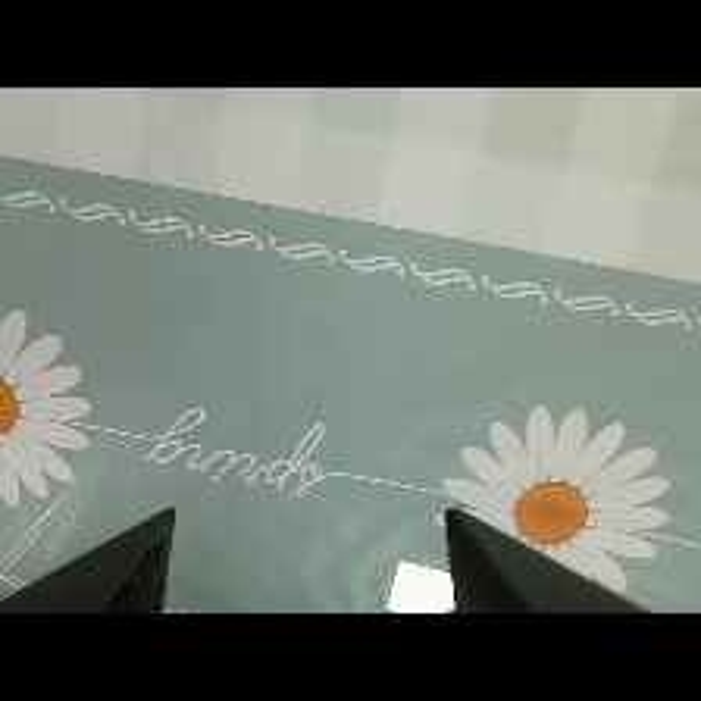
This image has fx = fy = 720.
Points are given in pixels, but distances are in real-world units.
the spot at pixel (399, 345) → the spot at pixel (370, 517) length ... 10.1cm
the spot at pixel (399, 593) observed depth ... 41.8cm
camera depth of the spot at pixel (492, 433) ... 38.2cm
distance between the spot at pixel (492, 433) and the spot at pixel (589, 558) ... 9.3cm
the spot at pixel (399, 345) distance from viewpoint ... 37.1cm
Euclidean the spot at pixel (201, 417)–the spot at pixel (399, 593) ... 15.4cm
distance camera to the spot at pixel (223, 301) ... 37.1cm
